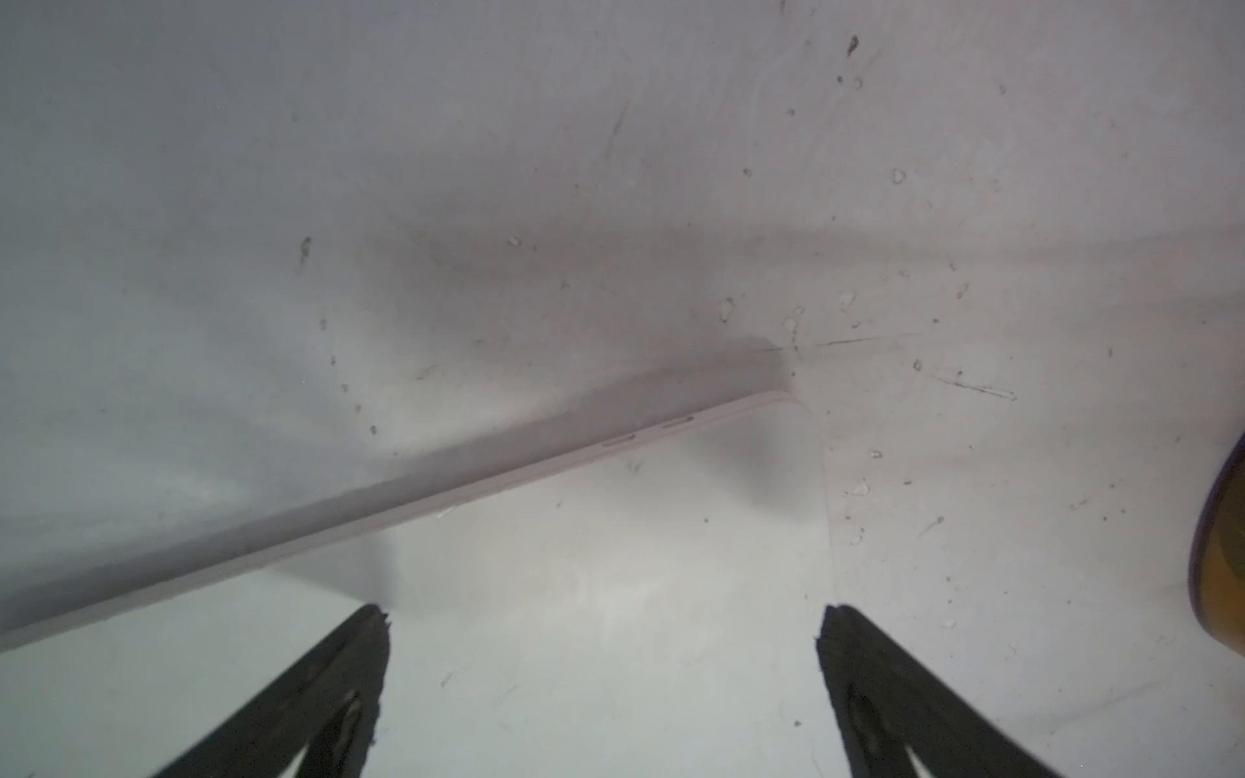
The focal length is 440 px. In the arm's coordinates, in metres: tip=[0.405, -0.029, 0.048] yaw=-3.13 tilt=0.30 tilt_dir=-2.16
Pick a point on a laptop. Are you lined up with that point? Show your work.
Laptop: at (539, 539)
Where the gripper would land: (598, 564)
Offset right in the image ≈ -0.015 m
Offset up in the image ≈ 0.008 m
Image right, in the arm's axes = (cos(yaw), sin(yaw)) = (cos(-3.13), sin(-3.13)) = (-1.000, -0.012)
Image up, in the arm's axes = (-sin(yaw), cos(yaw)) = (0.012, -1.000)
Move = offset right × image right + offset up × image up = -0.015 × (-1.000, -0.012) + 0.008 × (0.012, -1.000) = (0.015, -0.008) m
Target = tip + move = (0.405, -0.029) + (0.015, -0.008) = (0.420, -0.037) m
Distance to move = √(0.015² + (-0.008)²) = 0.017 m
Lined up (within 0.02 m)? 0.017 < 0.02, so yes
